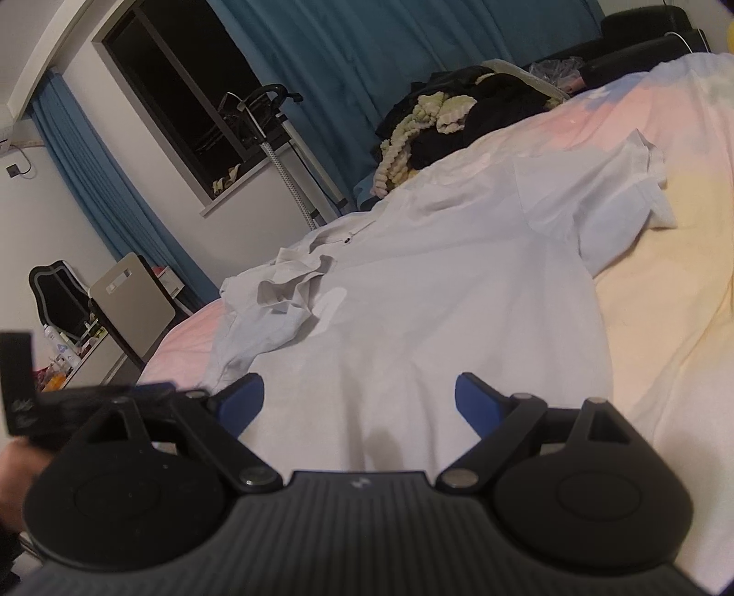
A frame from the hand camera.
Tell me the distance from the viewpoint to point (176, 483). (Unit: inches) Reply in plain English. Measured from the camera, point (176, 483) is 1.9in away.
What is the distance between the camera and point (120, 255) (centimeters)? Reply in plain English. The range from the camera to point (120, 255) is 171.6cm.
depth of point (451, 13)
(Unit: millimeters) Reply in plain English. The camera sees point (451, 13) at a depth of 1061mm.
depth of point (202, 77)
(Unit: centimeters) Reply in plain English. The depth of point (202, 77) is 139.4cm.
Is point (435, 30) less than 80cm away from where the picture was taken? No
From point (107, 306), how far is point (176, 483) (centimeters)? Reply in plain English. The direct distance between point (107, 306) and point (176, 483) works out to 130.8cm.
